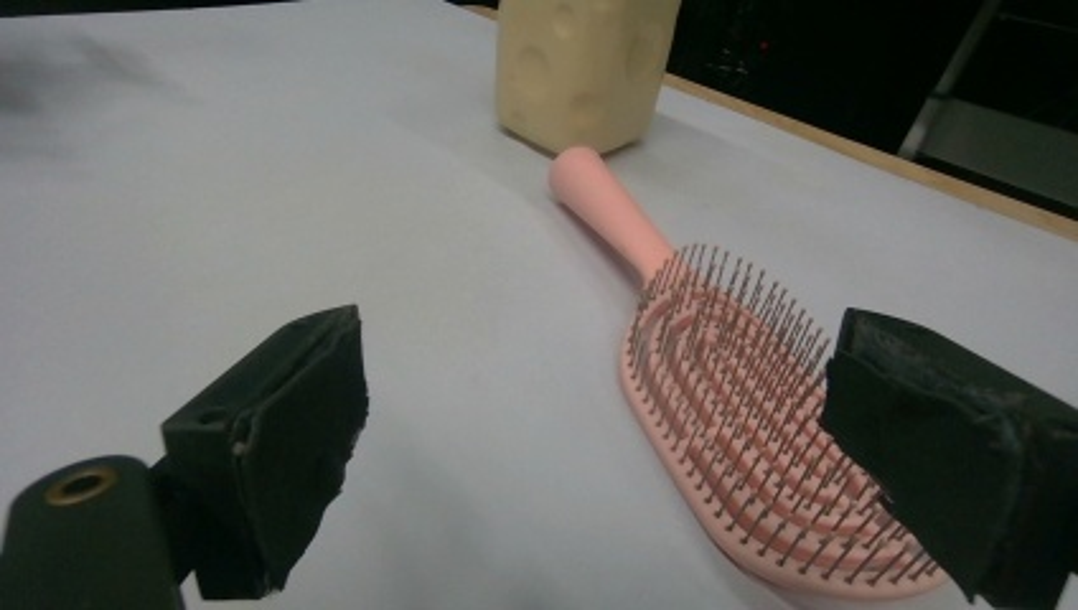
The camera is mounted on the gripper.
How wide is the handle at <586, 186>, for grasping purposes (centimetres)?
2.2 centimetres
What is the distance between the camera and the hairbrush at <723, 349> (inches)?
7.7 inches
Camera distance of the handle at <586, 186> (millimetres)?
265 millimetres
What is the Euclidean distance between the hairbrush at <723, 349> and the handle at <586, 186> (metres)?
0.108 metres
